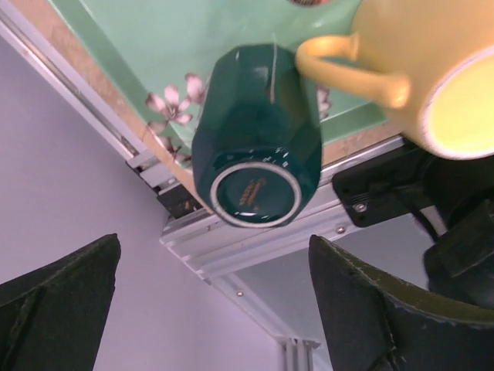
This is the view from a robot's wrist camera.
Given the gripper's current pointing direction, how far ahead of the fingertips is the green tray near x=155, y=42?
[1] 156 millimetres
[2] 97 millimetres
1
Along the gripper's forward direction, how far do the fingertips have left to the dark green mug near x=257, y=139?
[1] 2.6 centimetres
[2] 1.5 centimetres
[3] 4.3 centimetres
3
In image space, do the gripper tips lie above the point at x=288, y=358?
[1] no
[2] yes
2
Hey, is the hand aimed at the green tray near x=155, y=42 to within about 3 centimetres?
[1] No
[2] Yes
1
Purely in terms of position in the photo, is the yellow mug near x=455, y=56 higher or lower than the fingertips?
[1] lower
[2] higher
2
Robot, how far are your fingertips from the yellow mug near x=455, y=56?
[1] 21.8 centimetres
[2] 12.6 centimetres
2
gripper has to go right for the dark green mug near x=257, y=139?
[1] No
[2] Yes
2
